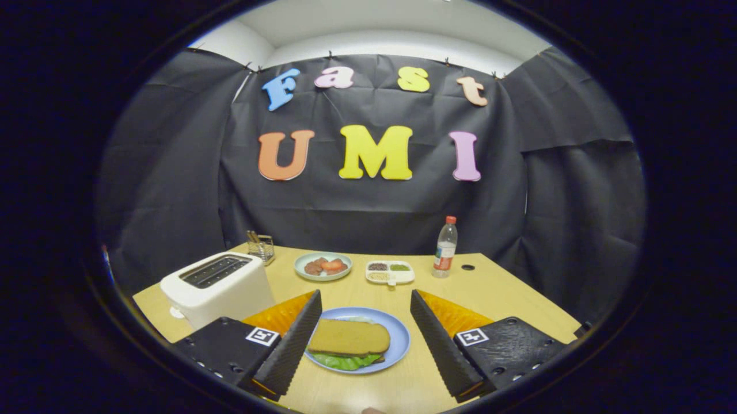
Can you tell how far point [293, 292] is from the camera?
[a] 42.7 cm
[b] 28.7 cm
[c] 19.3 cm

a

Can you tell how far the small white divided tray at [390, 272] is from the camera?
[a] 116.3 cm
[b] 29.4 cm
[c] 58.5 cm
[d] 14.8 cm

c

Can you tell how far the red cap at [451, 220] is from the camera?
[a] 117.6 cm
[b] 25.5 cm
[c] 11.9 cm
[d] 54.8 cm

d

